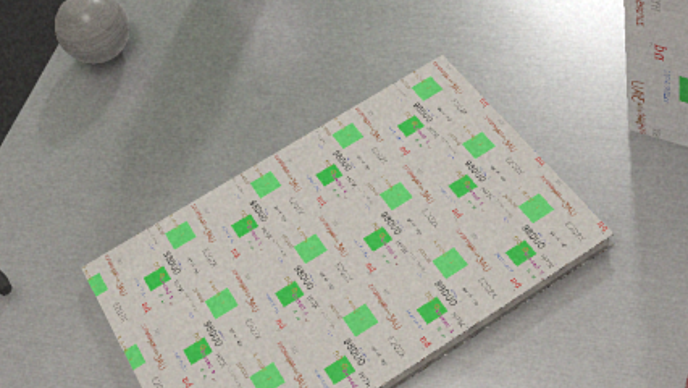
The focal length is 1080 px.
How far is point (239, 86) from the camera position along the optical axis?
2.074 ft

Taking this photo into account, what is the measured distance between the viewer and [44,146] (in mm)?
639

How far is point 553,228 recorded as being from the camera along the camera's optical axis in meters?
0.515

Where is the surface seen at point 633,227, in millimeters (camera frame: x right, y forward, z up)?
(140, 516, -16)

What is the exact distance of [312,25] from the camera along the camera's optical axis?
25.53 inches

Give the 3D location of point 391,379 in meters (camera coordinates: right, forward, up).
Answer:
(0.022, 0.489, -0.083)

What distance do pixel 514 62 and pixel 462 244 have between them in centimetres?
12.8

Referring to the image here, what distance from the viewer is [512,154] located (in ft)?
1.792

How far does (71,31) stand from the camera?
25.16 inches

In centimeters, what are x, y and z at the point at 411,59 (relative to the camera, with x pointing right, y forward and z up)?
(3.8, 61.4, 7.7)

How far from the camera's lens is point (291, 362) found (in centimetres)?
50.6

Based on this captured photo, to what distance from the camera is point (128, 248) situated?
1.864 ft

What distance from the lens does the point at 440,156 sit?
55.6 centimetres
